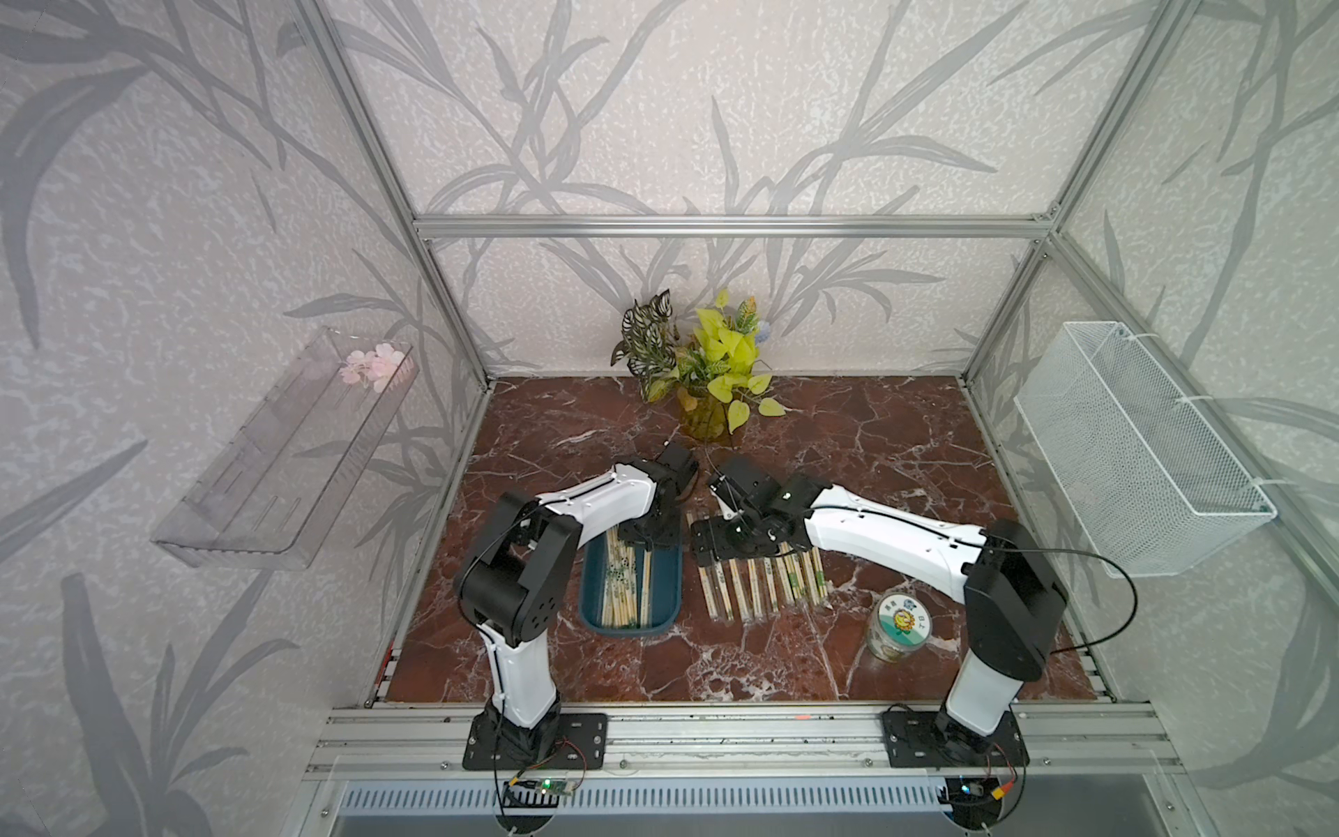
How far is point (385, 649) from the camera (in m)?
0.882
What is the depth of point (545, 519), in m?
0.535
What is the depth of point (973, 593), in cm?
44.8
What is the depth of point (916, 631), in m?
0.771
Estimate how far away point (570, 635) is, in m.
0.854
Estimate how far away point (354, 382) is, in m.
0.777
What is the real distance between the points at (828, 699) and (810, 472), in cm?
42.1
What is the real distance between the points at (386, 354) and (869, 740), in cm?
92.4
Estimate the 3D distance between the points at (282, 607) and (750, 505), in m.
0.648
